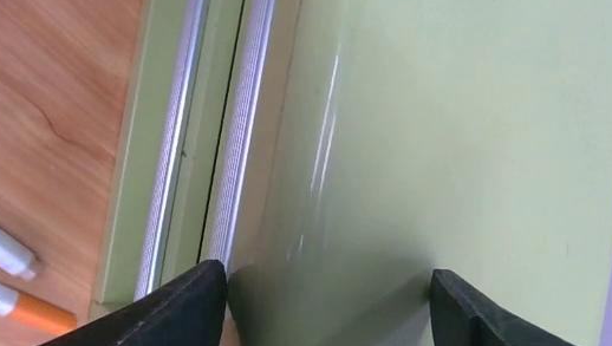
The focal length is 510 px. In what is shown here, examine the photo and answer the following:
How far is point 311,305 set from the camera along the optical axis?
0.125 metres

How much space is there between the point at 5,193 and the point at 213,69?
134mm

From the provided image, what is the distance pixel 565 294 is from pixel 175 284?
0.140m

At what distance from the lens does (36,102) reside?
0.834 ft

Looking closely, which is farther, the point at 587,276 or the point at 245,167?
the point at 587,276

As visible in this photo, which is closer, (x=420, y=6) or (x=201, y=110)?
(x=420, y=6)

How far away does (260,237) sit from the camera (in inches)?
4.99

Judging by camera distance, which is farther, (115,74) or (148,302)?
(115,74)

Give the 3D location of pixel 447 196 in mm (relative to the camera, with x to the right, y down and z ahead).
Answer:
(41, 7, 145)

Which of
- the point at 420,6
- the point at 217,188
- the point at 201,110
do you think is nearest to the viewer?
the point at 420,6

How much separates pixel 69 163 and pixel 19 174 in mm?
22

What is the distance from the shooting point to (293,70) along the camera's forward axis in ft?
0.415

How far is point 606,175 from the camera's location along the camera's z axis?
186 mm

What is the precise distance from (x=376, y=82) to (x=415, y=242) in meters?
0.046

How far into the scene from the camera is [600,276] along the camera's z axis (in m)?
0.189

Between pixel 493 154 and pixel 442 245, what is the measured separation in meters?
0.033

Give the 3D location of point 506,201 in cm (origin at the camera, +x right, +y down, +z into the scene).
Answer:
(6.5, 0.9, 15.8)

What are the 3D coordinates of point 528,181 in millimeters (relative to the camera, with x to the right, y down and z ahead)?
(74, 3, 163)

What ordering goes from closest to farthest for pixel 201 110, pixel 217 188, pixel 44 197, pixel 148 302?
pixel 148 302, pixel 217 188, pixel 201 110, pixel 44 197

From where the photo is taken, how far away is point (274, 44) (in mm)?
135

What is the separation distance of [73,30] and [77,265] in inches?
4.62

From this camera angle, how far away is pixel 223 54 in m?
0.183

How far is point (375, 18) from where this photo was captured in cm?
12.9
